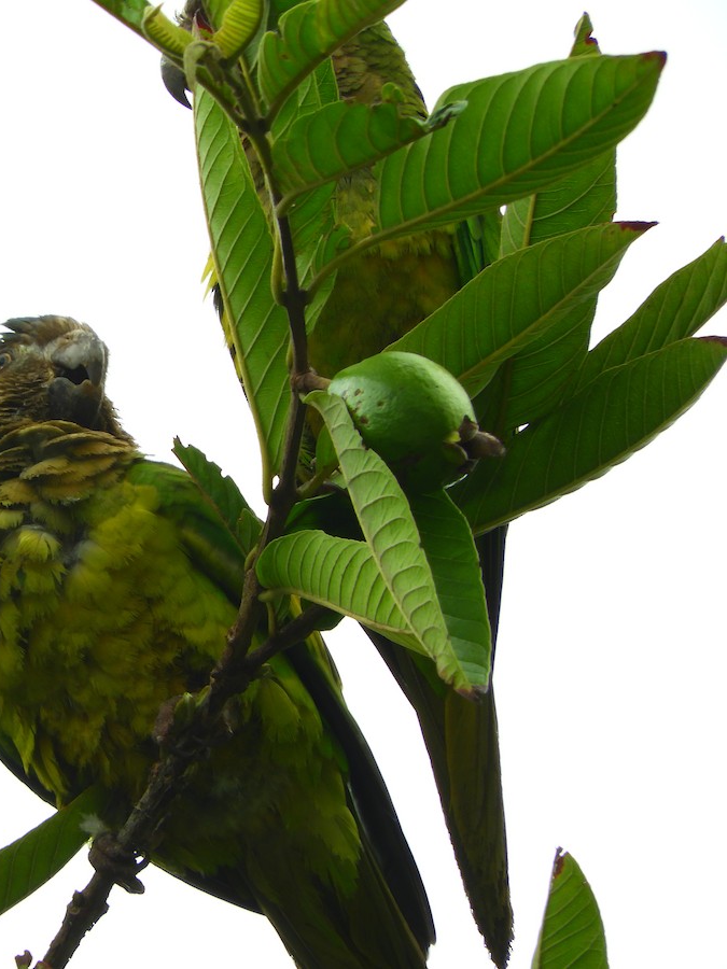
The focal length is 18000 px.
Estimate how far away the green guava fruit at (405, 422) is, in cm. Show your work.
Opposite edges: (372, 356), (458, 479)
Real size ≈ 4.1 cm
Apparent size = √((458 - 372)² + (479 - 356)²) = 150 px
Depth = focal length · real size / apparent size = 18000 · 4.1 / 150 = 492.0 cm
